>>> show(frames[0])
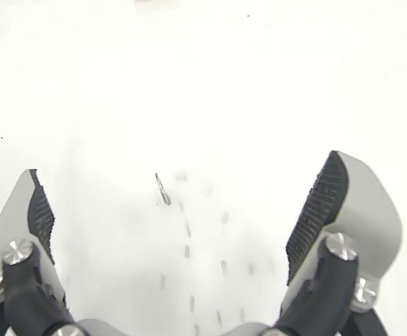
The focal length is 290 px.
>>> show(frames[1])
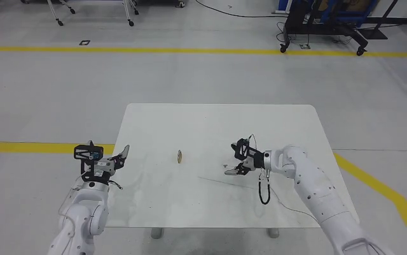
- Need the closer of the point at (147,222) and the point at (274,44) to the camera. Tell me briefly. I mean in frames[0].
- Going with the point at (147,222).
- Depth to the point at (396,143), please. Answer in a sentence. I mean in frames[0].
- It's roughly 22.5 centimetres from the lens.
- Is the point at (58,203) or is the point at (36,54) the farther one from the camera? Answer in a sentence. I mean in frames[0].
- It's the point at (36,54).
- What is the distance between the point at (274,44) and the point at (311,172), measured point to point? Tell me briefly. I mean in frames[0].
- Close to 11.3 centimetres.
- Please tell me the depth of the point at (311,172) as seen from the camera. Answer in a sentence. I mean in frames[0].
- It's roughly 21.2 centimetres from the lens.
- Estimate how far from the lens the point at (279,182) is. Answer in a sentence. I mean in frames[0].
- I'd say 20.7 centimetres.
